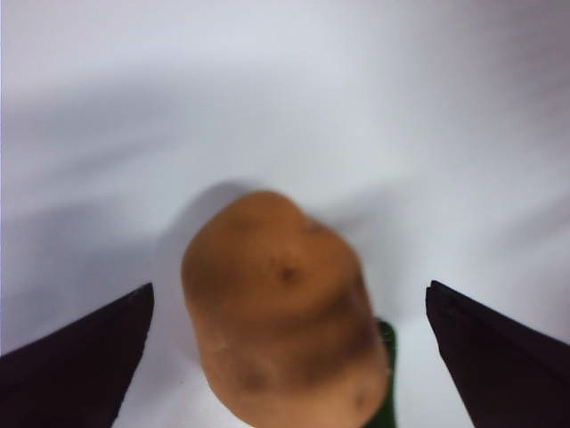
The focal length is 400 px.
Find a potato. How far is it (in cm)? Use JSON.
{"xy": [280, 313], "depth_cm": 13.1}
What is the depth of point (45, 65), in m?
0.184
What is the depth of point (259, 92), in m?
0.206
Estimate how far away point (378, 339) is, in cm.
15.4
